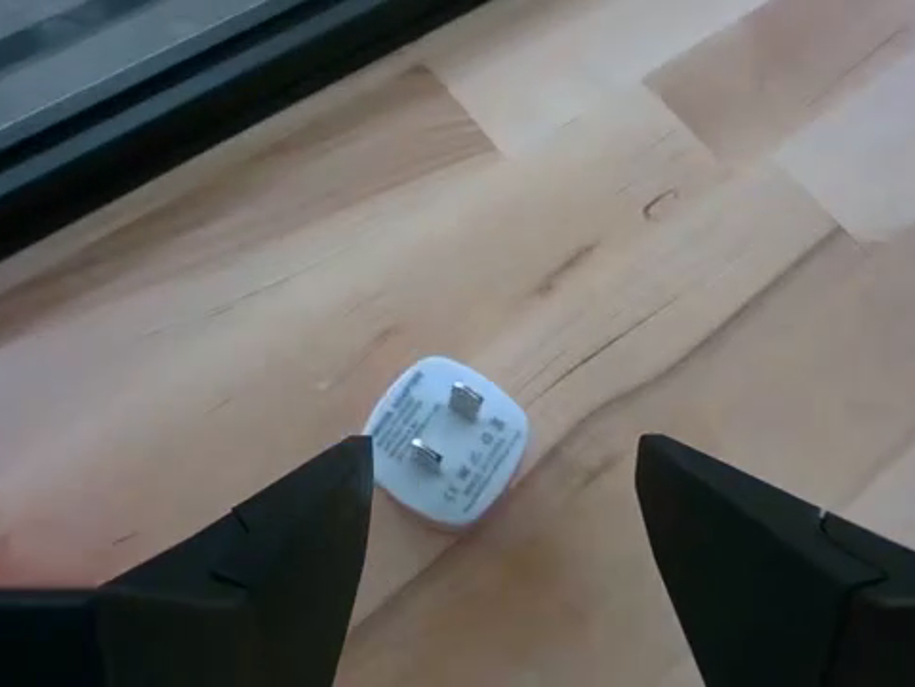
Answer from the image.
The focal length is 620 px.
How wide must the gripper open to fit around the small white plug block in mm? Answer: 30
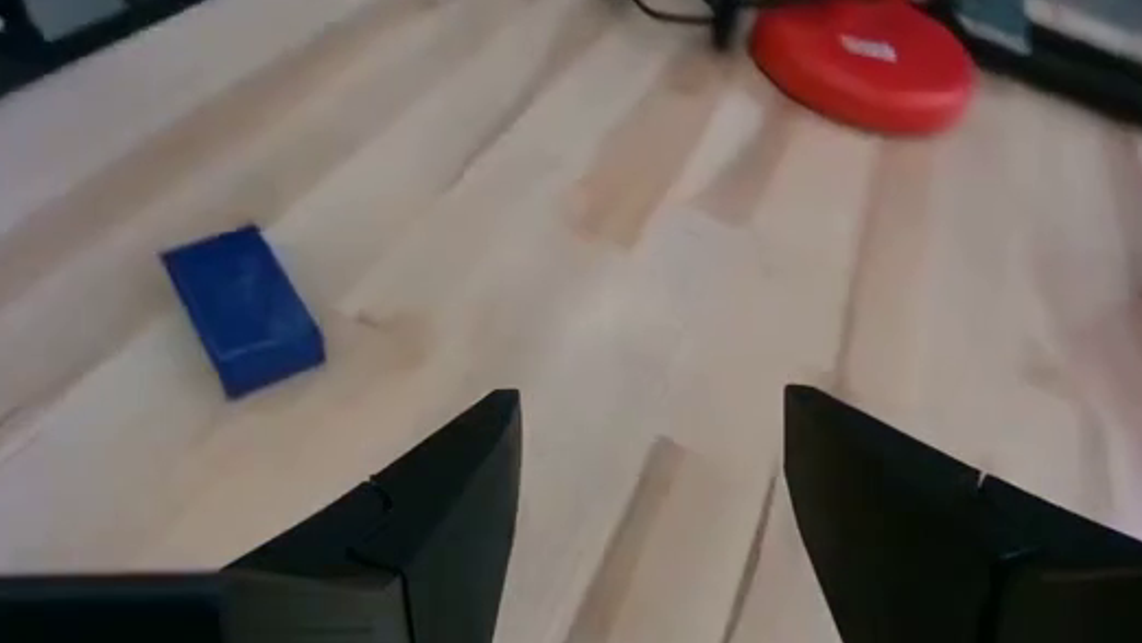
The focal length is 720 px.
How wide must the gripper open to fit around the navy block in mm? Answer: 34
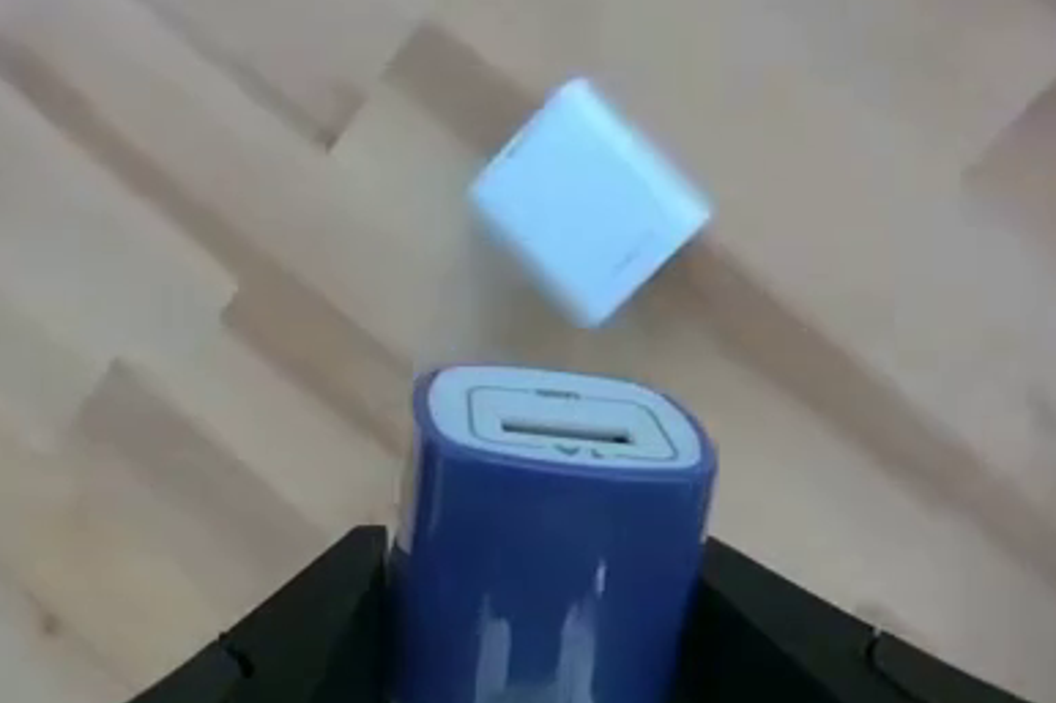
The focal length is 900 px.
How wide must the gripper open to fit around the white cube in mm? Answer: 44
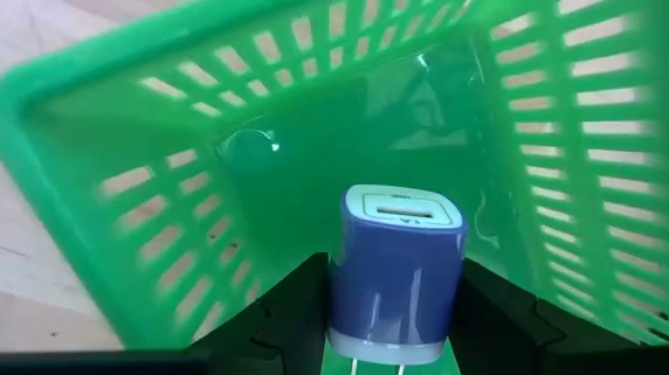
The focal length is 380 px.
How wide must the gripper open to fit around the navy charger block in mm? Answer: 29
